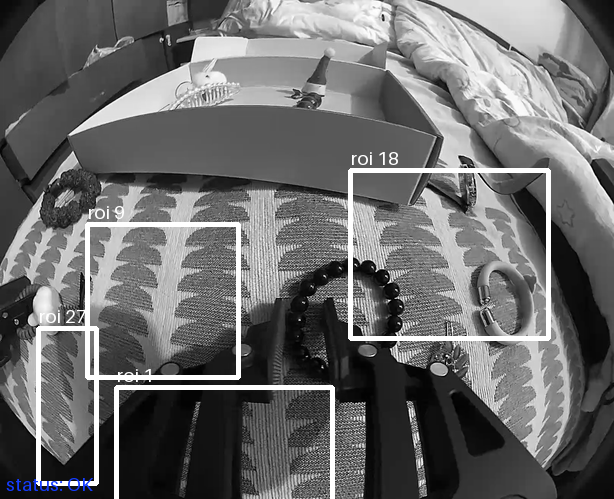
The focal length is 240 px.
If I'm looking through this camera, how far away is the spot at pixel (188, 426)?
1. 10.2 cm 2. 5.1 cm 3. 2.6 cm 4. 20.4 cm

2.

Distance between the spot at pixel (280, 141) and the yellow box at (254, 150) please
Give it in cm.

1.9 cm

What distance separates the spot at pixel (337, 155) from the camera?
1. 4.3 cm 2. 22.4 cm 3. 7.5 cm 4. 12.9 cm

4.

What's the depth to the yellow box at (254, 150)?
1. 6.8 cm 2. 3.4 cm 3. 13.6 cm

3.

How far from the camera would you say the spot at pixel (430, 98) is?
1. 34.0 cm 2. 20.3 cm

1.

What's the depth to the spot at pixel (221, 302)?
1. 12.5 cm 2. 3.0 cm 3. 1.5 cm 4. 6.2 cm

1.

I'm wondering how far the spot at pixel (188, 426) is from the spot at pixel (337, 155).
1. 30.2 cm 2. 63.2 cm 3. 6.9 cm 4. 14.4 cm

4.

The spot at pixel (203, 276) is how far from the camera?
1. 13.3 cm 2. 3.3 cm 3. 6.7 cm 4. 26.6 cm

1.

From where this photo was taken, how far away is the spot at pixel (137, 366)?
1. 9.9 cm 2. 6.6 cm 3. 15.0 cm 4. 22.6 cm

1.

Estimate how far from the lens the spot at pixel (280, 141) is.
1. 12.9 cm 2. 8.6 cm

1.

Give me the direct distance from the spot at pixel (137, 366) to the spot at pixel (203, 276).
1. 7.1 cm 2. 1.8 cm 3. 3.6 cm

1.

